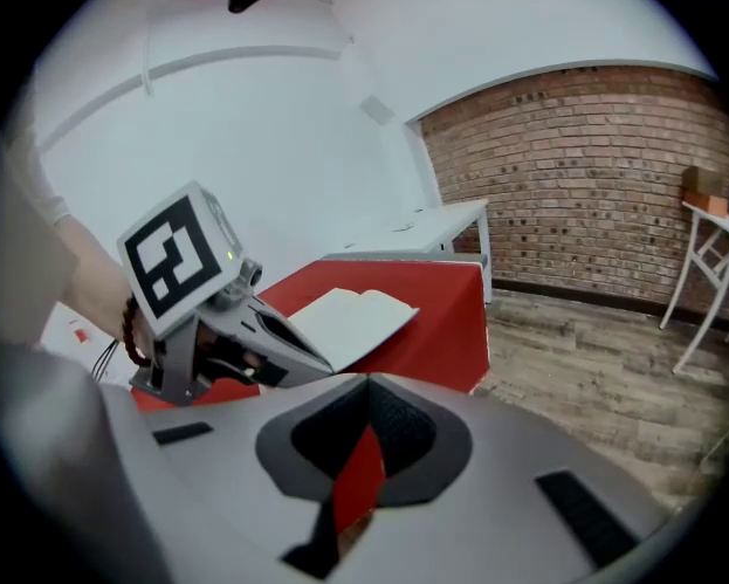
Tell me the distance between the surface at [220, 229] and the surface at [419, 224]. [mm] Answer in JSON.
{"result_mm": 856}
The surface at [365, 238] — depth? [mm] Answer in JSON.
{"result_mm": 946}
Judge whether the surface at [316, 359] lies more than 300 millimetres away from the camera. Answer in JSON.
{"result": false}
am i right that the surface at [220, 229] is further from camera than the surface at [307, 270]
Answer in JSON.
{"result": false}
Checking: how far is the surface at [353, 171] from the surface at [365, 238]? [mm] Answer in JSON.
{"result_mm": 468}
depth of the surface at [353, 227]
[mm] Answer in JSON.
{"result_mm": 1048}
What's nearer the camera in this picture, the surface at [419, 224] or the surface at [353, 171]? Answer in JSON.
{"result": "surface at [419, 224]"}
